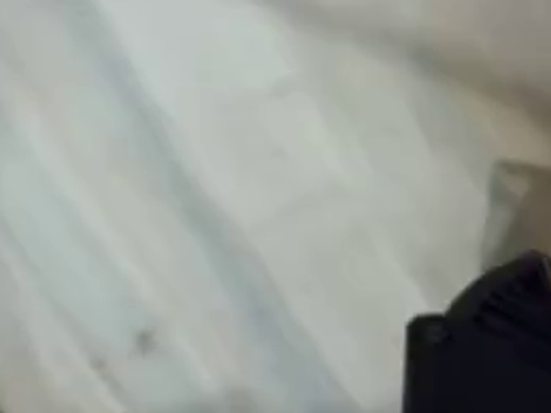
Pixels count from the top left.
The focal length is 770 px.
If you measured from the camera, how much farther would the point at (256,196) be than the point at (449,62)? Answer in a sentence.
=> The depth gap between the point at (449,62) and the farther point at (256,196) is 0.040 m.
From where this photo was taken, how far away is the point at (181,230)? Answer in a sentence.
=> The scene depth at the point at (181,230) is 0.278 m.
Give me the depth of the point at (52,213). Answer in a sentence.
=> The scene depth at the point at (52,213) is 0.296 m.
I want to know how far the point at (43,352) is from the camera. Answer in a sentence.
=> The distance from the camera to the point at (43,352) is 0.322 m.
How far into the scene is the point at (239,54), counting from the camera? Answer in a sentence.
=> The distance between the lens and the point at (239,54) is 0.246 m.
